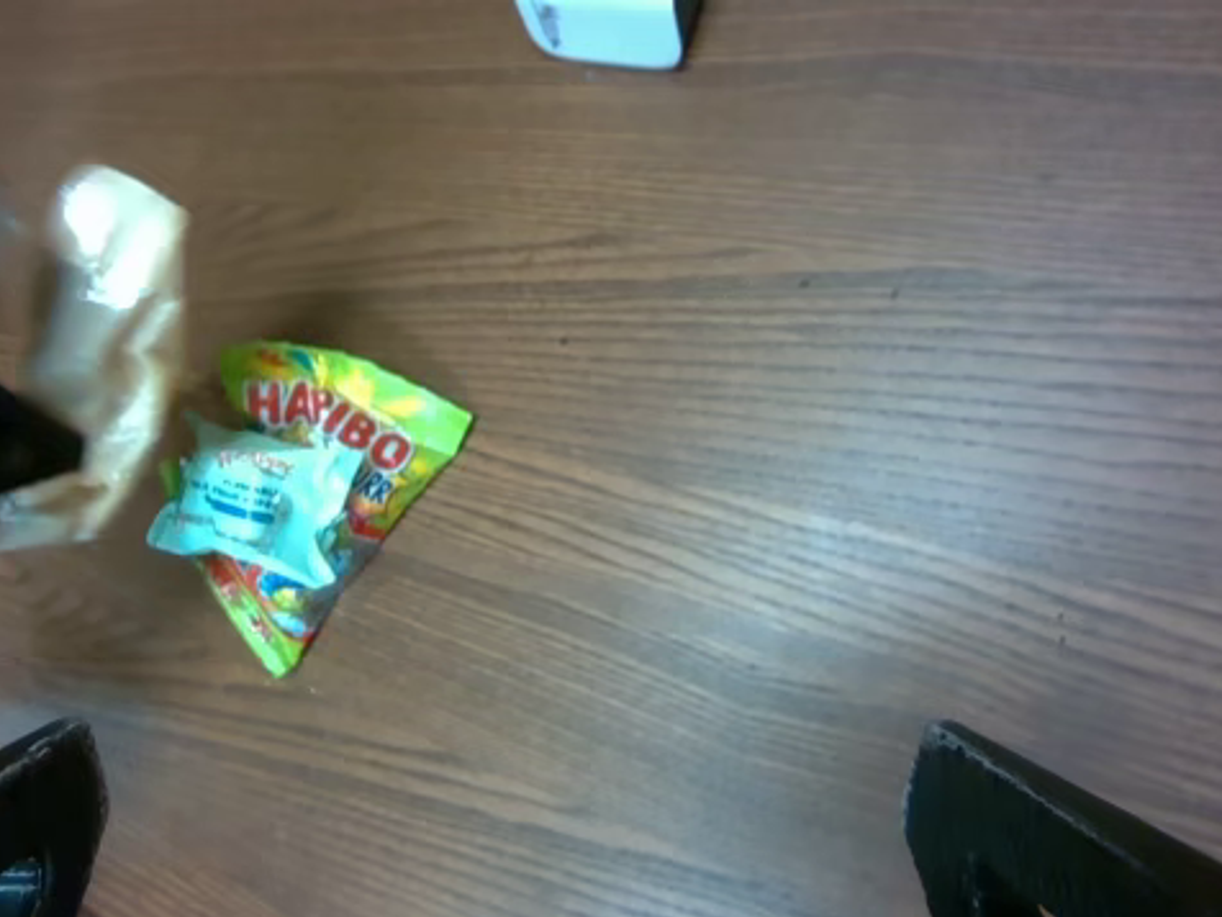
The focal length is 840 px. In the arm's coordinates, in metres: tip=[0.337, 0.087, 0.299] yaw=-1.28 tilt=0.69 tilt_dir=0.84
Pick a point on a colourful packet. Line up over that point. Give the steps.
Colourful packet: at (311, 396)
Going straight down, the gripper lands at: (777, 628)
Error right in the picture ≈ -0.230 m
Error up in the picture ≈ 0.118 m
Picture right, in the arm's axes = (cos(yaw), sin(yaw)) = (cos(-1.28), sin(-1.28)) = (0.287, -0.958)
Picture up, in the arm's axes = (-sin(yaw), cos(yaw)) = (0.958, 0.287)
Move = error right × picture right + error up × picture up = -0.230 × (0.287, -0.958) + 0.118 × (0.958, 0.287) = (0.047, 0.254) m
New position = tip + move = (0.337, 0.087) + (0.047, 0.254) = (0.384, 0.341) m
Distance to move = √(0.047² + 0.254²) = 0.258 m
Lined up already (within 0.02 m)? 0.258 ≥ 0.02, so no
